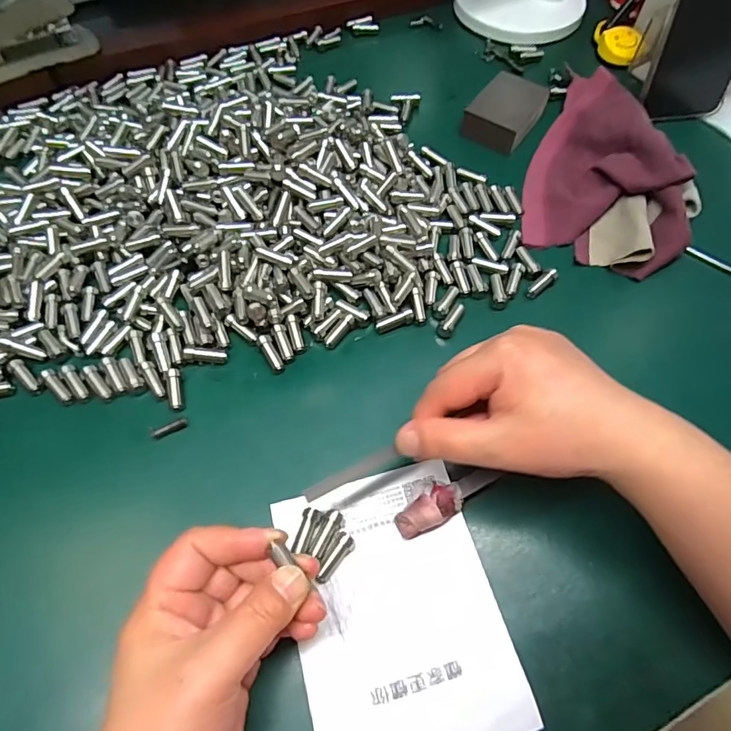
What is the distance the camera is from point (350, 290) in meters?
0.359

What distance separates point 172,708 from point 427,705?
121 mm

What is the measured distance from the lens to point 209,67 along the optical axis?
0.491m

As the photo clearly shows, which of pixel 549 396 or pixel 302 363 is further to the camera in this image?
pixel 302 363

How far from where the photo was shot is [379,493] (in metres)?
0.296

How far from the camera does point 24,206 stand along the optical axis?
37.8cm

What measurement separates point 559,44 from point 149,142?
442mm

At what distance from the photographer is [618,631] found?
25.9 cm

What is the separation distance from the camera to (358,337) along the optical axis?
0.351 m

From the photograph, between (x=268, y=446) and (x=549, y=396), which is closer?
(x=549, y=396)

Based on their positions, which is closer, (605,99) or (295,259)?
(295,259)

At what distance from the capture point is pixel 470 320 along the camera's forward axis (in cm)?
36.2

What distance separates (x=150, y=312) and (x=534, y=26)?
1.652 ft

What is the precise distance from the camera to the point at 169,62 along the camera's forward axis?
491 millimetres

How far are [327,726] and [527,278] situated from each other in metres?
0.303

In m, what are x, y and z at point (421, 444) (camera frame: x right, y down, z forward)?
(0.028, 0.040, 0.254)

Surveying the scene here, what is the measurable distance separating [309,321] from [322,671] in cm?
20.6

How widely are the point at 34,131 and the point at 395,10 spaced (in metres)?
0.386

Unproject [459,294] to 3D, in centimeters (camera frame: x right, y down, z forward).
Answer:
(6.8, -5.1, 36.4)

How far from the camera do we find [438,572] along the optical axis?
275mm

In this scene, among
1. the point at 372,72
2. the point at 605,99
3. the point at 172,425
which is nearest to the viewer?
the point at 172,425

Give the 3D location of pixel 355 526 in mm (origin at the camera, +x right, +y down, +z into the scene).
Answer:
(-5, 91, 285)

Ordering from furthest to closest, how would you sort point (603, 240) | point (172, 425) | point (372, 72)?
point (372, 72) > point (603, 240) > point (172, 425)
